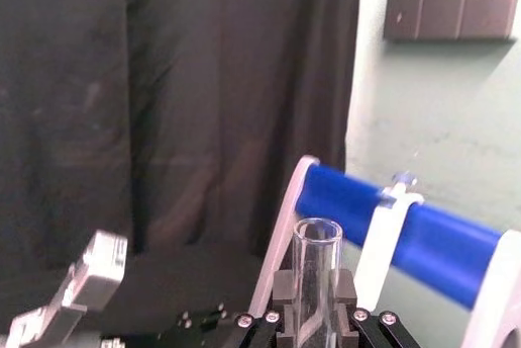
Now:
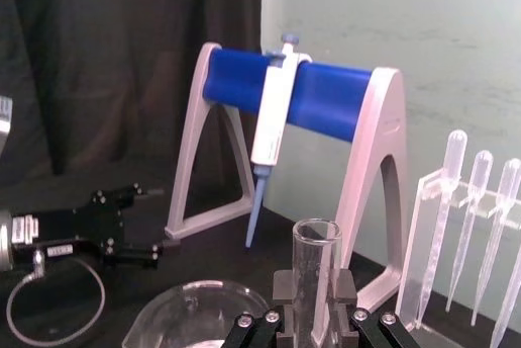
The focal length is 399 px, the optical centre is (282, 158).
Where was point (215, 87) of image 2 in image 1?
[310, 204]
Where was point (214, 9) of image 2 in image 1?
[304, 104]
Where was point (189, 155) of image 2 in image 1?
[273, 268]
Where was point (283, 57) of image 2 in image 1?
[394, 200]
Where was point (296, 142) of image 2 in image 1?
hidden
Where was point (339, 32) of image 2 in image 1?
[431, 138]
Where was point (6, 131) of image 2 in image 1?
[120, 277]
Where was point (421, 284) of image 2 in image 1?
out of view
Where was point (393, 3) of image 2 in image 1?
[494, 117]
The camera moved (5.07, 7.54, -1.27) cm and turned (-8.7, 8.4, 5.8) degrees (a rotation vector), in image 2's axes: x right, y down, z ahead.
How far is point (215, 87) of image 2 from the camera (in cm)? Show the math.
Same point in image 1: (310, 204)
Lens distortion: small
With the camera's turn undone = (310, 204) rotated by (8.7, -8.4, -5.8) degrees = (253, 143)
Parallax in y = 143 - 87 = 56 px
Pixels from centre = 143 - 158 = -15 px
Depth = (focal length * move down - pixels from centre * move ahead) / parallax = (399 * 7.54 - (-15) * (-1.27)) / 56 = (3008.46 - 19.05) / 56 = 2989.41 / 56 = 53.4 cm
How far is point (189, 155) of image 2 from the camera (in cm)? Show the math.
Same point in image 1: (273, 268)
Lens distortion: small
With the camera's turn undone = (273, 268) rotated by (8.7, -8.4, -5.8) degrees = (223, 209)
Parallax in y = 209 - 155 = 54 px
Pixels from centre = 209 - 158 = 51 px
Depth = (focal length * move down - pixels from centre * move ahead) / parallax = (399 * 7.54 - 51 * (-1.27)) / 54 = (3008.46 - (-64.77)) / 54 = 3073.23 / 54 = 56.9 cm
